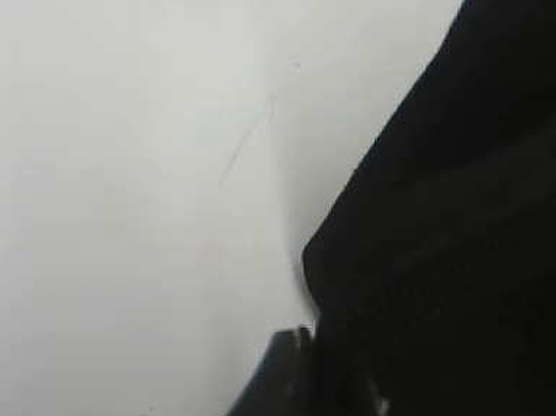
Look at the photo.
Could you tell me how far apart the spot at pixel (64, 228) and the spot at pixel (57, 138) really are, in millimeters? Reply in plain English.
A string stretched from the spot at pixel (64, 228) to the spot at pixel (57, 138) would measure 44 mm.
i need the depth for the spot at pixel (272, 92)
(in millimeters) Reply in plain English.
The spot at pixel (272, 92) lies at roughly 340 mm from the camera.
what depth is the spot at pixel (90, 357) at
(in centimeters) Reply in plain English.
The spot at pixel (90, 357) has a depth from the camera of 26.9 cm.
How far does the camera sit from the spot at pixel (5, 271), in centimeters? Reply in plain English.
The z-distance from the camera to the spot at pixel (5, 271) is 28.2 cm.
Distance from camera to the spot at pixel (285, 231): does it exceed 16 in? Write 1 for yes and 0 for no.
0
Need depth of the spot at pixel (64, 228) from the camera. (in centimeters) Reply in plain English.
In camera coordinates, the spot at pixel (64, 228) has a depth of 29.1 cm.
